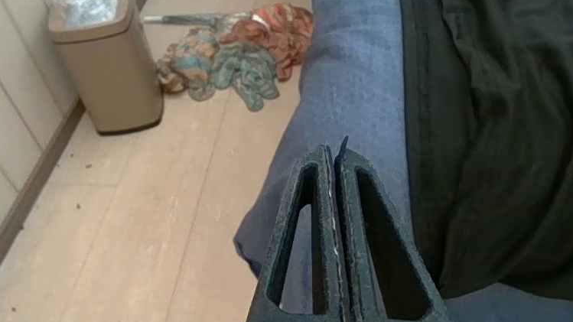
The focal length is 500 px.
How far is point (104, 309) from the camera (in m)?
1.001
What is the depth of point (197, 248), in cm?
106.7
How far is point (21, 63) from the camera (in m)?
1.138
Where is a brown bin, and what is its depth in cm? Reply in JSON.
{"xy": [105, 52], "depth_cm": 111.6}
